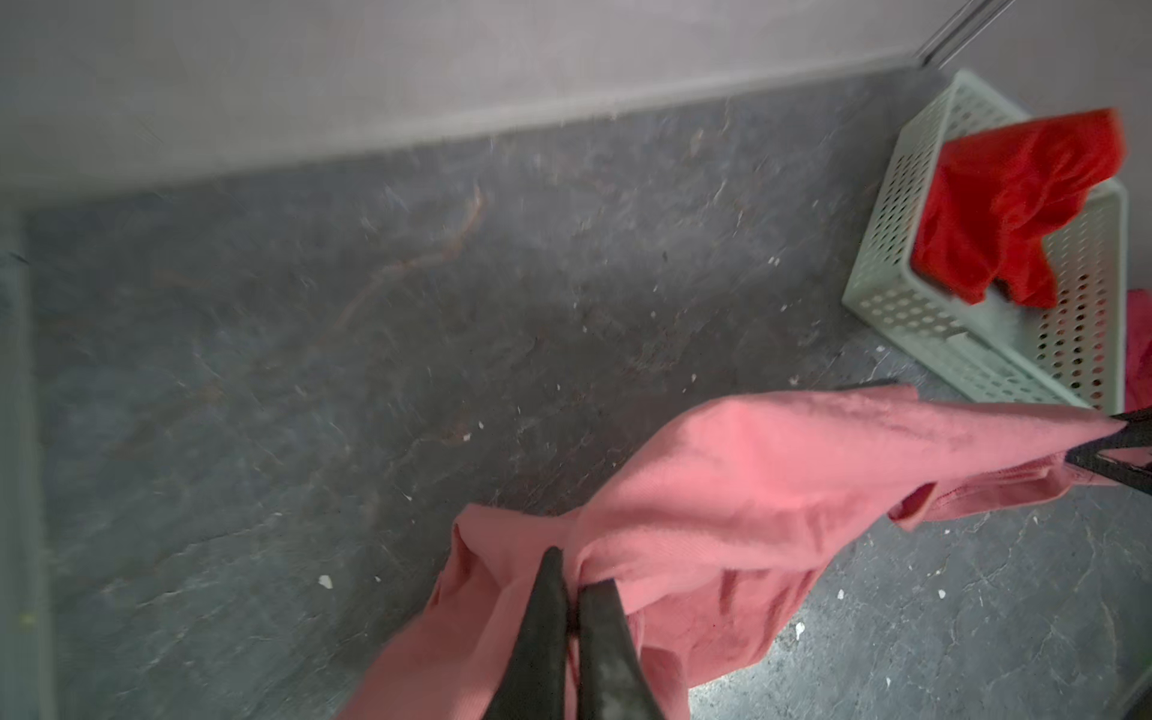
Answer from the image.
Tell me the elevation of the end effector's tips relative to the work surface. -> 0.246 m.
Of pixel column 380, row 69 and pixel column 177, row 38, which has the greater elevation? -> Pixel column 177, row 38.
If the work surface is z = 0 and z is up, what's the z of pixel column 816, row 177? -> 0.000 m.
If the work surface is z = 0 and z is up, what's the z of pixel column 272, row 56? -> 0.073 m.
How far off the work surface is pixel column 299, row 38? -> 0.085 m.
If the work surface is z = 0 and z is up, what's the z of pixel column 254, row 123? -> 0.019 m.
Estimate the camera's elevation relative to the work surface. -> 0.349 m.
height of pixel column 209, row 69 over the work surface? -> 0.068 m.
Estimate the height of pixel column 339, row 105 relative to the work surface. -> 0.026 m.
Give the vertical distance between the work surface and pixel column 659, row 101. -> 0.000 m.
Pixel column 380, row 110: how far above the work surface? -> 0.015 m.
